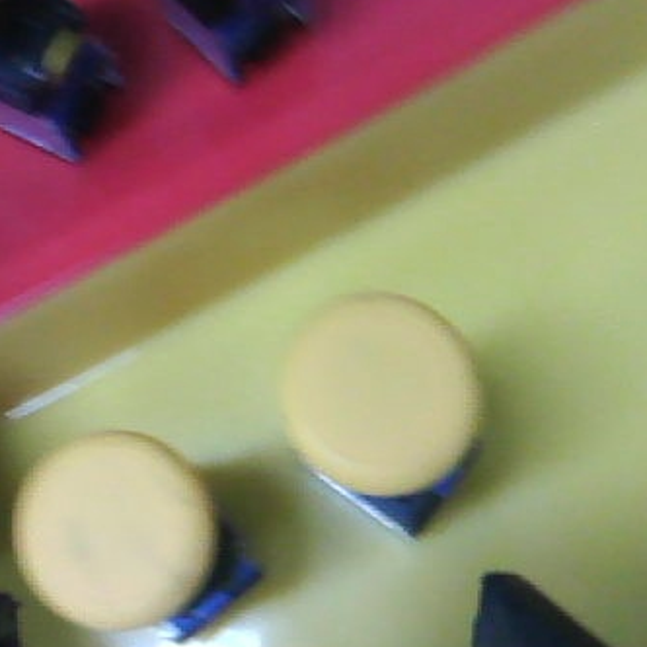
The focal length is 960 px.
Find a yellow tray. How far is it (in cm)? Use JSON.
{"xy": [628, 203], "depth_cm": 25.8}
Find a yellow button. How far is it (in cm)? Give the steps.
Pixel: (114, 525)
Opposite edges: (14, 531), (215, 531)
Apparent span = 215 - 14 = 201 px
Real span ~ 3.9 cm
Distance from the camera = focal length * real span / apparent span = 960 * 3.9 / 201 = 18.6 cm
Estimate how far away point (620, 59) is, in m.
0.26
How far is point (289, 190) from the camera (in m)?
0.25
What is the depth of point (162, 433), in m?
0.26
